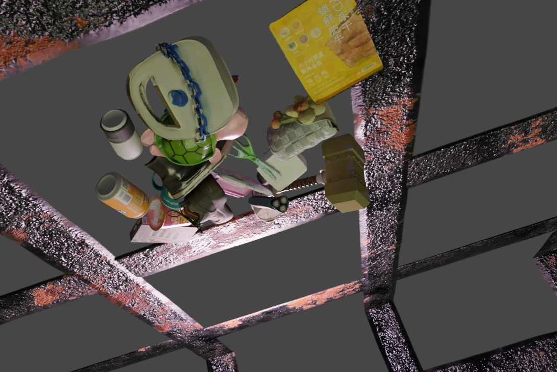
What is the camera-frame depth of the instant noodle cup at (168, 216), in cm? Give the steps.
Opposite edges: (150, 198), (188, 226)
Physical size parallel to the image plane ≈ 13.1 cm
Size in the image = √((188 − 150)² + (226 − 198)²) = 47 px
Focal length ≈ 480 px
Distance from the camera = focal length × physical size ÷ size in the image = 480 × 13.1 ÷ 47 = 133.8 cm
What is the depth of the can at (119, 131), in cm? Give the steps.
Opposite edges: (108, 111), (136, 158)
Physical size parallel to the image plane ≈ 12.1 cm
Size in the image = √((136 − 108)² + (158 − 111)²) = 55 px
Distance from the camera = focal length × physical size ÷ size in the image = 480 × 12.1 ÷ 55 = 105.6 cm
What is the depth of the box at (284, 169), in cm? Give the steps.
Opposite edges: (256, 170), (307, 170)
Physical size parallel to the image plane ≈ 13.3 cm
Size in the image = 307 − 256 = 51 px
Distance from the camera = focal length × physical size ÷ size in the image = 480 × 13.3 ÷ 51 = 125.2 cm
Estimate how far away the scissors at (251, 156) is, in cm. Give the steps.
Opposite edges: (233, 147), (281, 175)
Physical size parallel to the image plane ≈ 14.0 cm
Size in the image = √((281 − 233)² + (175 − 147)²) = 56 px
Distance from the camera = focal length × physical size ÷ size in the image = 480 × 14.0 ÷ 56 = 120.0 cm
